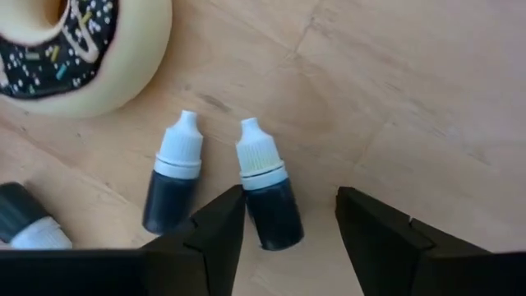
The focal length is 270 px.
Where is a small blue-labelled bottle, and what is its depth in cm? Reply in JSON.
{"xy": [177, 160], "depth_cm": 10.2}
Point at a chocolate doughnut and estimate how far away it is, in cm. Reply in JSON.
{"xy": [59, 57], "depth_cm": 8.9}
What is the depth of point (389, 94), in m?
0.10
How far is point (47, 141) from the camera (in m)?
0.13
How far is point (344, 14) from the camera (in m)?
0.10
